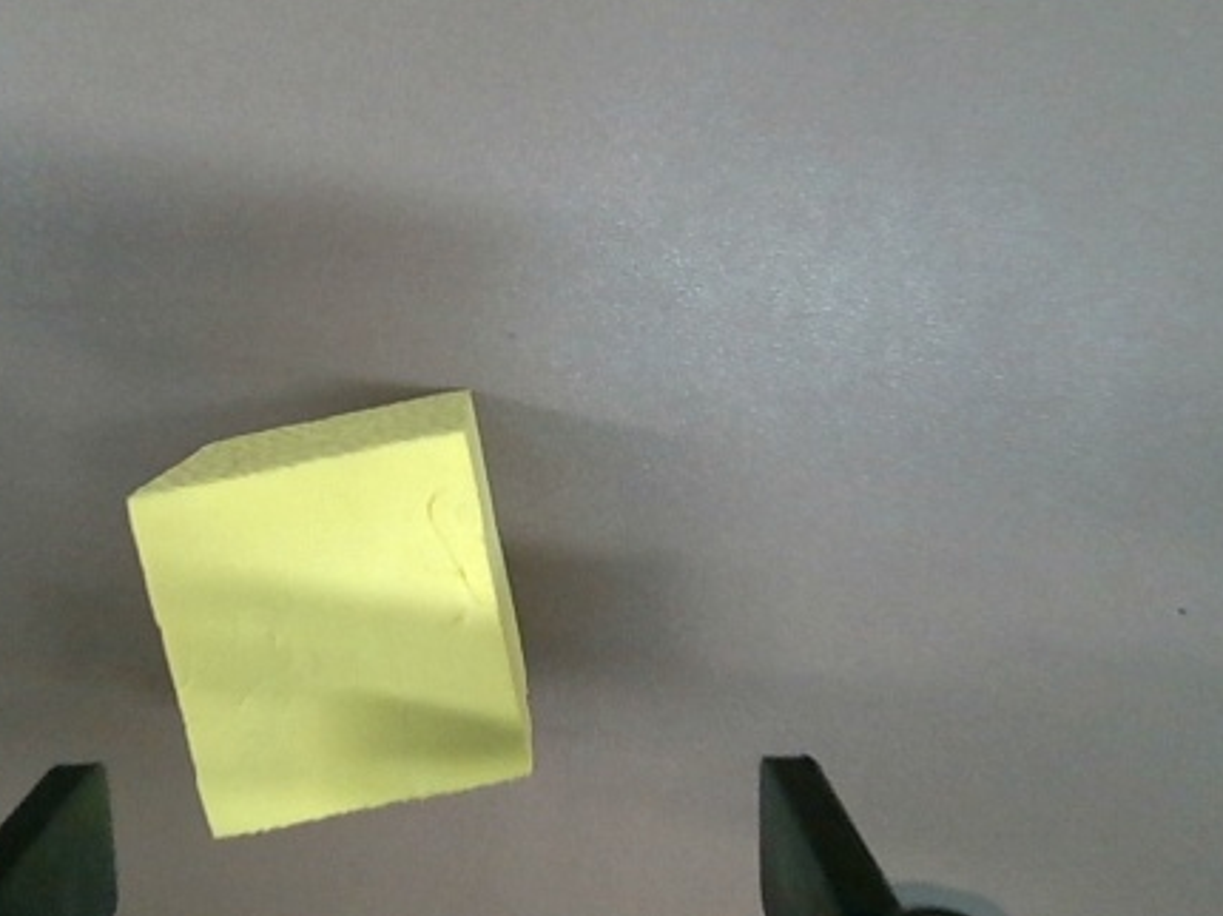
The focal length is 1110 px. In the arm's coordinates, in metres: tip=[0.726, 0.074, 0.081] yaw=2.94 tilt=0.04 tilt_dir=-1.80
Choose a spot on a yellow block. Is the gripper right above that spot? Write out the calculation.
Yellow block: at (337, 613)
Where the gripper would land: (445, 707)
Error right in the picture ≈ -0.018 m
Error up in the picture ≈ 0.017 m
Picture right, in the arm's axes = (cos(yaw), sin(yaw)) = (cos(2.94), sin(2.94)) = (-0.980, 0.200)
Picture up, in the arm's axes = (-sin(yaw), cos(yaw)) = (-0.200, -0.980)
Move = error right × picture right + error up × picture up = -0.018 × (-0.980, 0.200) + 0.017 × (-0.200, -0.980) = (0.014, -0.020) m
New position = tip + move = (0.726, 0.074) + (0.014, -0.020) = (0.740, 0.054) m
Length of the move = √(0.014² + (-0.020)²) = 0.024 m
Lined up (within 0.02 m)? 0.024 ≥ 0.02, so no
